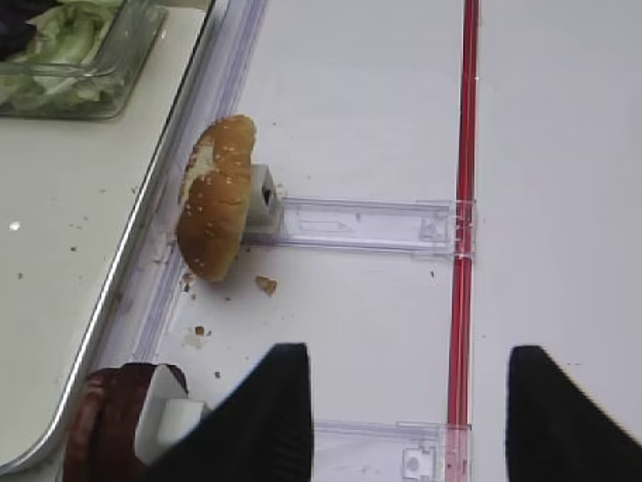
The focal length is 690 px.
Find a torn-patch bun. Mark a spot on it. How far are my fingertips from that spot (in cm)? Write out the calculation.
Where the fingertips would meet: pixel (409, 398), depth: about 11.9 cm
Torn-patch bun: pixel (214, 198), depth: about 33.4 cm
Ahead = object depth - fingertip depth = 33.4 - 11.9 = 21.5 cm
Right of the fingertips: about -9.5 cm
Down from the fingertips: about -3.8 cm
Distance = sqrt(ahead^2 + right^2 + down^2) = sqrt(21.5^2 + (-9.5)^2 + (-3.8)^2) = 23.8 cm
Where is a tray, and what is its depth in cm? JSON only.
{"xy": [55, 195], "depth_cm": 42.1}
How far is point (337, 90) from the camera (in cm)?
47.6
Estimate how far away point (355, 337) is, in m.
0.366
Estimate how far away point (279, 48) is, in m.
0.502
